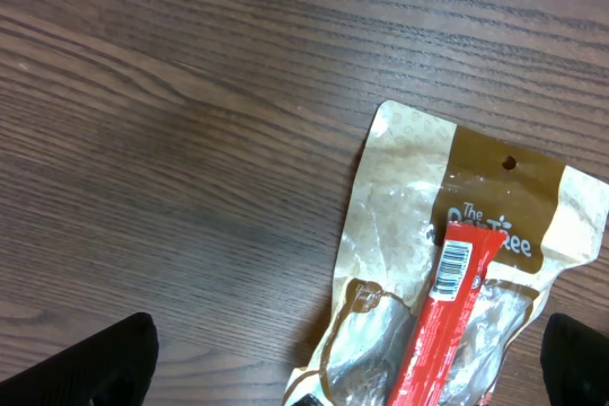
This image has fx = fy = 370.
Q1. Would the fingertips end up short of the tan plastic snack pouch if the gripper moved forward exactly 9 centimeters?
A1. Yep.

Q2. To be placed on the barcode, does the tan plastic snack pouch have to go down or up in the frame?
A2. down

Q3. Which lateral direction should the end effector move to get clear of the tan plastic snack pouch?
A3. left

